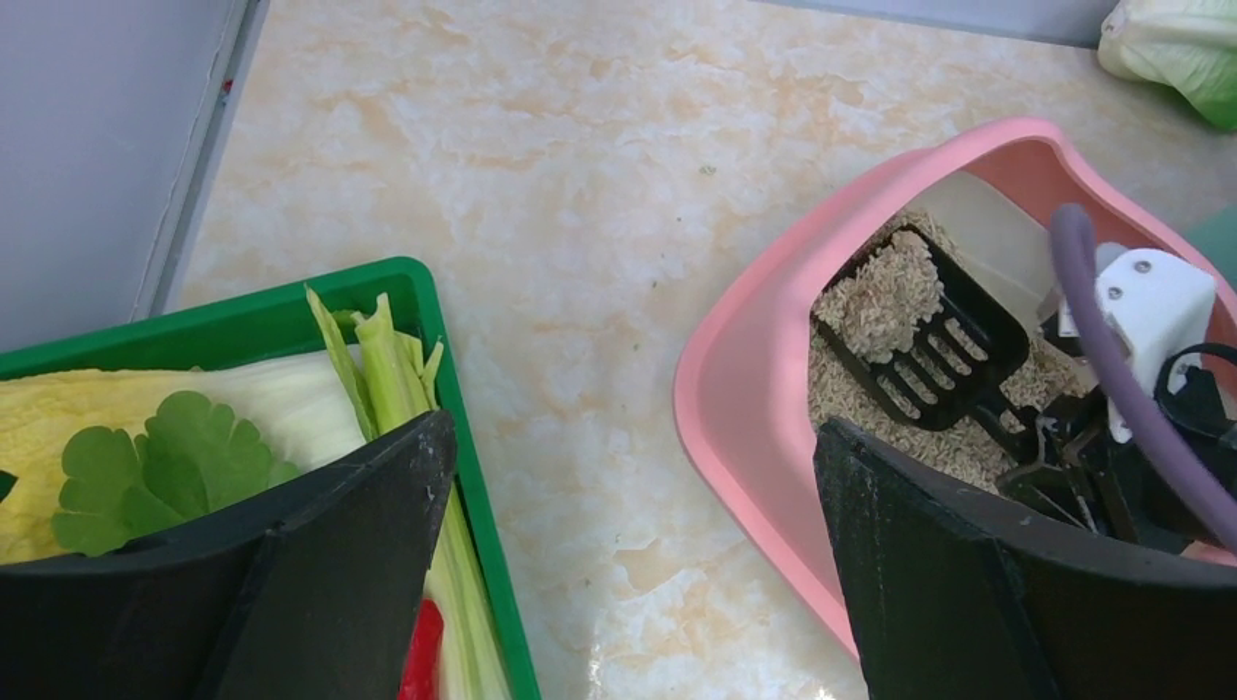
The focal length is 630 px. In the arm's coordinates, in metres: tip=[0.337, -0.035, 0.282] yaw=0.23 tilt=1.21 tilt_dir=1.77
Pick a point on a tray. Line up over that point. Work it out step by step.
Tray: pixel (220, 312)
Spot straight below the gripper: (590, 521)
Error right in the picture ≈ -0.211 m
Error up in the picture ≈ 0.106 m
Picture right, in the arm's axes = (cos(yaw), sin(yaw)) = (cos(0.23), sin(0.23)) = (0.974, 0.228)
Picture up, in the arm's axes = (-sin(yaw), cos(yaw)) = (-0.228, 0.974)
Move = error right × picture right + error up × picture up = -0.211 × (0.974, 0.228) + 0.106 × (-0.228, 0.974) = (-0.230, 0.055) m
Target = tip + move = (0.337, -0.035) + (-0.230, 0.055) = (0.107, 0.020) m
Length of the move = √((-0.230)² + 0.055²) = 0.236 m
Already lined up (within 0.02 m)? 0.236 ≥ 0.02, so no
